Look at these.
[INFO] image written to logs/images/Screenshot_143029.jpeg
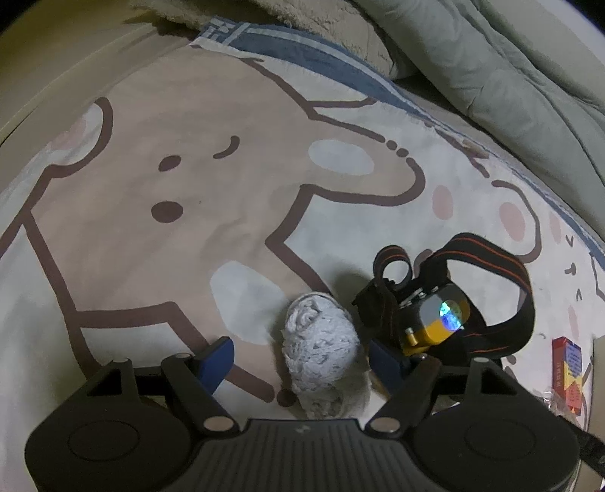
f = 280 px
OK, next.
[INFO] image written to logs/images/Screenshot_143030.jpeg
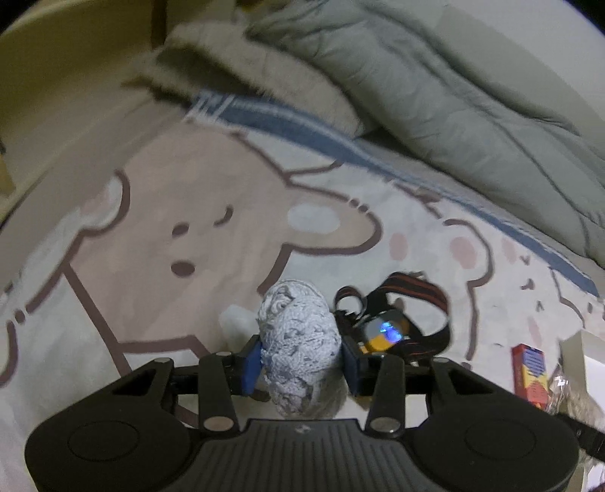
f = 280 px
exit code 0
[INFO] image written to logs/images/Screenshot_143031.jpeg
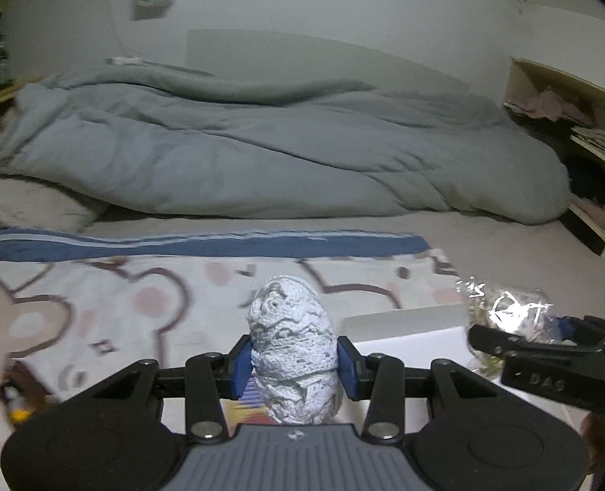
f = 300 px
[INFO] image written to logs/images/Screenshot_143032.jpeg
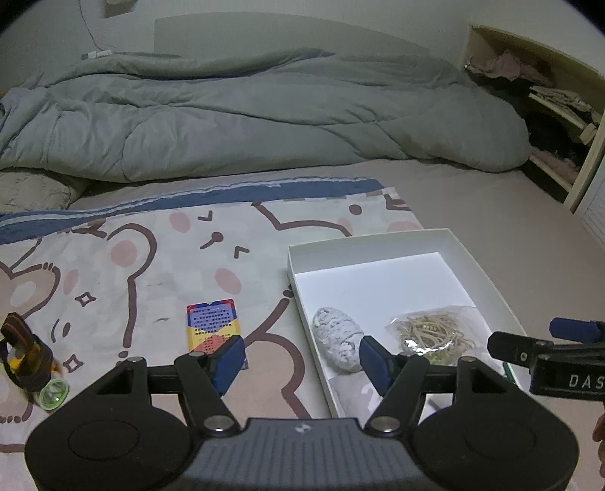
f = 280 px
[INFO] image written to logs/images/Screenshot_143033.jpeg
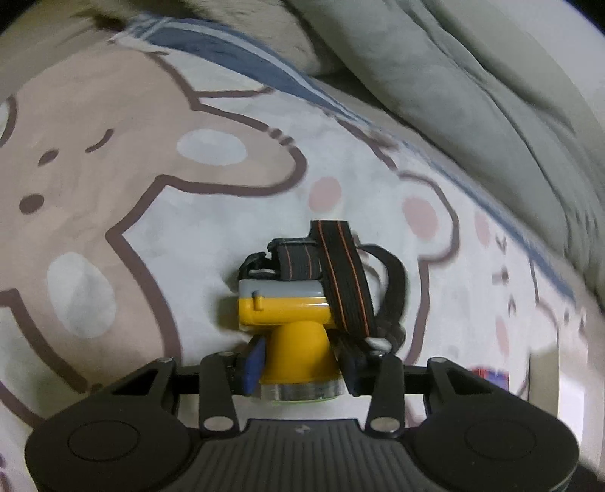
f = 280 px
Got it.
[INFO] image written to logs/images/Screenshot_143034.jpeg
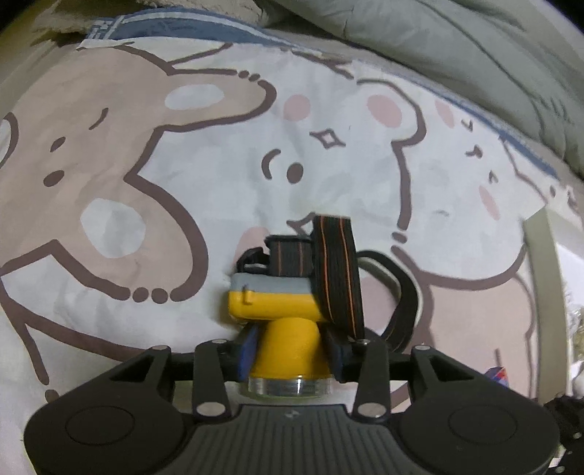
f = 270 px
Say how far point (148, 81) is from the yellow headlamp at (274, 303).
0.300 metres
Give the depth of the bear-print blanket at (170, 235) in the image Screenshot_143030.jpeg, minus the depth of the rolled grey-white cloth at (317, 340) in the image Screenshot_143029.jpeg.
0.127 metres
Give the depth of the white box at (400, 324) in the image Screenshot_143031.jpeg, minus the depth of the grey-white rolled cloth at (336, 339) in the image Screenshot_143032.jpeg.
0.086 metres
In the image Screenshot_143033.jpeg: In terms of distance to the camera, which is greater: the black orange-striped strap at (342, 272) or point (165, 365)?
the black orange-striped strap at (342, 272)
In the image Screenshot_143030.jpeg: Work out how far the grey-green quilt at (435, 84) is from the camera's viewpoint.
0.453 metres
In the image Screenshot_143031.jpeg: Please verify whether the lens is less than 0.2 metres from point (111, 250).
no
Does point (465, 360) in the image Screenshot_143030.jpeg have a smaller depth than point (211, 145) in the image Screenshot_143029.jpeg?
no
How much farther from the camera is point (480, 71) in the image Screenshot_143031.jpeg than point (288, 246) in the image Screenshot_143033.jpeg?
0.884 metres
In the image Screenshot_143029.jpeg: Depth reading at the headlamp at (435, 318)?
0.137 metres
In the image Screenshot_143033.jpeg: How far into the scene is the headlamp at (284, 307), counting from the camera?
0.132 metres
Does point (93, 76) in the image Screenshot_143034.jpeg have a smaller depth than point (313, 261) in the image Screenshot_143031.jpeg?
yes
